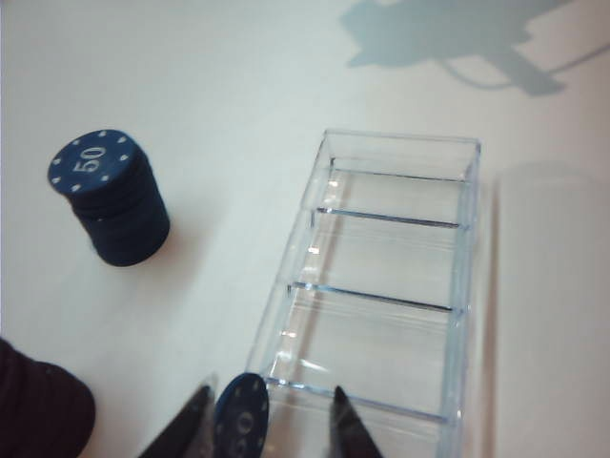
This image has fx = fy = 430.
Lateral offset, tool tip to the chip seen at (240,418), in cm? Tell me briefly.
Close to 1.5 cm to the left.
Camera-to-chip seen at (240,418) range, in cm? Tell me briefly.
It's 14.1 cm away.
